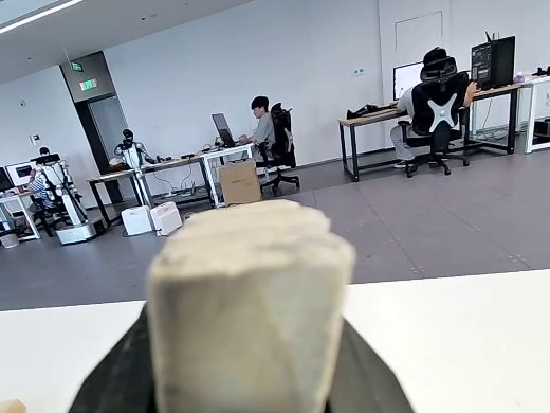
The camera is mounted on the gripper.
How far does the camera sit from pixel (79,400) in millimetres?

It's 56 millimeters away.

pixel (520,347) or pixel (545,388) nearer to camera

Pixel (545,388) is nearer.

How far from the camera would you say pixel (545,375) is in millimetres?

Its depth is about 251 millimeters.

